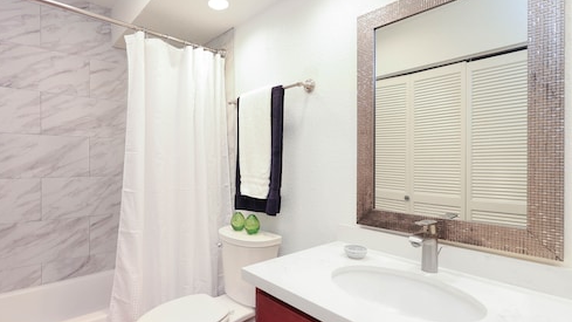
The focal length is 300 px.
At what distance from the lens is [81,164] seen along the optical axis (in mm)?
2154

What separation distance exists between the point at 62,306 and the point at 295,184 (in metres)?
1.91

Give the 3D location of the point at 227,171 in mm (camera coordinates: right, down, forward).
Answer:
(-402, 68, 2008)

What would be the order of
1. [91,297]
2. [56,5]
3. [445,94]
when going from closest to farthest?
[445,94] < [56,5] < [91,297]

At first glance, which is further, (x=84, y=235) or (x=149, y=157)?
(x=84, y=235)

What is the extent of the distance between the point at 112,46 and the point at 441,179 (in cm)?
246

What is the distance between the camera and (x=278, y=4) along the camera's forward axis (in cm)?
170

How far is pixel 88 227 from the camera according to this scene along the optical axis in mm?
2206

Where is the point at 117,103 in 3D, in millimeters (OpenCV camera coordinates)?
(-1385, -471, 2329)

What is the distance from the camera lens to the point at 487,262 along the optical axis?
1015 millimetres

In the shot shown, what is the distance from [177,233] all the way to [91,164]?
1049mm

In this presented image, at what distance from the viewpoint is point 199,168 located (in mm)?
1836

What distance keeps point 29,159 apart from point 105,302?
3.94ft

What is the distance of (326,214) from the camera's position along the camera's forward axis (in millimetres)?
1490

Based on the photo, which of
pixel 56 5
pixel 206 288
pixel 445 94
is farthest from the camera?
pixel 206 288

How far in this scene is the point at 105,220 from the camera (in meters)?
2.30

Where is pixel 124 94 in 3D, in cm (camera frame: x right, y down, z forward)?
(-135, -56, 238)

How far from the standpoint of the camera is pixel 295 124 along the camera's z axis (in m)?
1.64

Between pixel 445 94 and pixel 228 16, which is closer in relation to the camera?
pixel 445 94

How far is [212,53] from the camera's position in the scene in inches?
75.8

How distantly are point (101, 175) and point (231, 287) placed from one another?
1450mm

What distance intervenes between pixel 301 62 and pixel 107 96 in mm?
1653

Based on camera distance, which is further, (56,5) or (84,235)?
(84,235)
